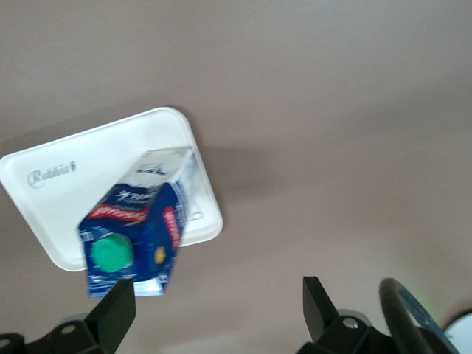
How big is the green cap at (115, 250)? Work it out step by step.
Actual span ≈ 3.5 cm
Endpoints: (94, 262), (131, 243)
Span in the image = √((131 − 94)² + (262 − 243)²) = 42 px
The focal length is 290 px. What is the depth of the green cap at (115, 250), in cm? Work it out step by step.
Distance from the camera = focal length × actual span ÷ span in the image = 290 × 3.5 ÷ 42 = 24.2 cm
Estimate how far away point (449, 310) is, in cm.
51.8
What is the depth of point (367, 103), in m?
0.388
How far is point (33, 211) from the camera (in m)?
0.455
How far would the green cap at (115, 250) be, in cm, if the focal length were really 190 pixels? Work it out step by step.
Distance from the camera = focal length × actual span ÷ span in the image = 190 × 3.5 ÷ 42 = 15.8 cm
